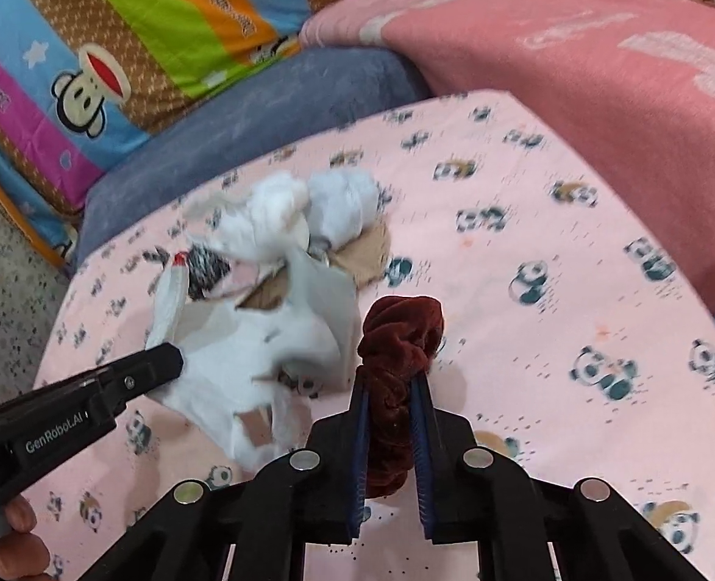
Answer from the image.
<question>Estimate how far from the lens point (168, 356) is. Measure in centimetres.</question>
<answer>16.4 cm.</answer>
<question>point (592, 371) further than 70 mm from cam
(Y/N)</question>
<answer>Y</answer>
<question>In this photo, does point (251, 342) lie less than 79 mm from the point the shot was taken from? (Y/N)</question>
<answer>N</answer>
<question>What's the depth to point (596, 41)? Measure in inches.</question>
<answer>The camera is 12.0 in from point (596, 41).</answer>
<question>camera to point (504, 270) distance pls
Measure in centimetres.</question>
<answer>The camera is 22.0 cm from point (504, 270).</answer>
